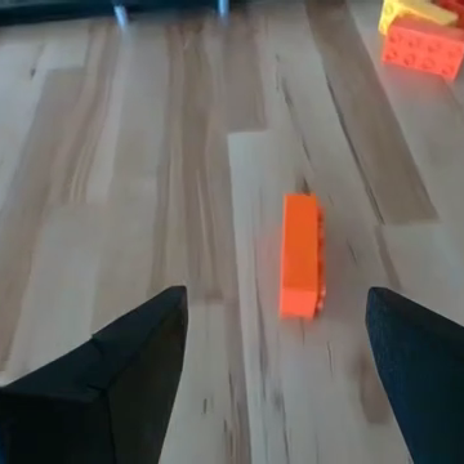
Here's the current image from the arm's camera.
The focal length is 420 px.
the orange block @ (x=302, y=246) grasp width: 23 mm
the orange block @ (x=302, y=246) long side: 69 mm
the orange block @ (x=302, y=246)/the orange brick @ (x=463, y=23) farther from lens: The orange brick
